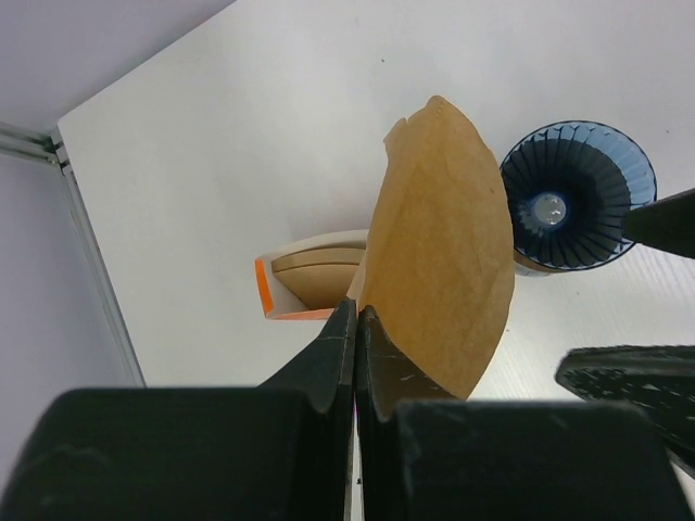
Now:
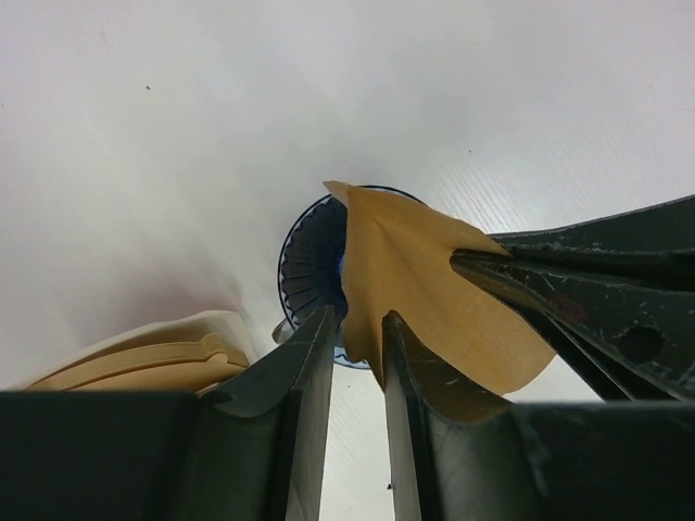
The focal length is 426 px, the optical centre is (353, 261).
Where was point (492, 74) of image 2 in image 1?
out of view
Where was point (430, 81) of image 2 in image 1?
[633, 67]
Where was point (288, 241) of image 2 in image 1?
[508, 158]
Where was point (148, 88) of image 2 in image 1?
[382, 61]
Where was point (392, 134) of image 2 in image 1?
[587, 112]
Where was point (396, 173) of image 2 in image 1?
hidden
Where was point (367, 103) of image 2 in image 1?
[567, 84]
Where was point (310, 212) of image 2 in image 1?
[527, 139]
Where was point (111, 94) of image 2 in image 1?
[355, 66]
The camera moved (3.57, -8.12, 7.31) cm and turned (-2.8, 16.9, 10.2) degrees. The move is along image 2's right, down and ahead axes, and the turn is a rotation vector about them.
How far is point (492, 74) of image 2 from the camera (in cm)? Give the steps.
Match in image 1: out of view, so can't triangulate
Depth by eye ≈ 36.5 cm
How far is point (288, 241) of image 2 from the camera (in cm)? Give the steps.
Match in image 1: (508, 158)
Lens distortion: small
With the camera's turn undone = (508, 158) rotated by (2.8, -16.9, -10.2) degrees = (357, 128)
Disparity in y = 128 − 241 = -113 px
Pixels from centre = 128 − 261 = -133 px
Depth = (focal length × move down − pixels from centre × move ahead) / disparity = (426 × (-8.12) − (-133) × 7.31) / (-113) = (-3459.12 − (-972.23)) / (-113) = -2486.89 / (-113) = 22.0 cm
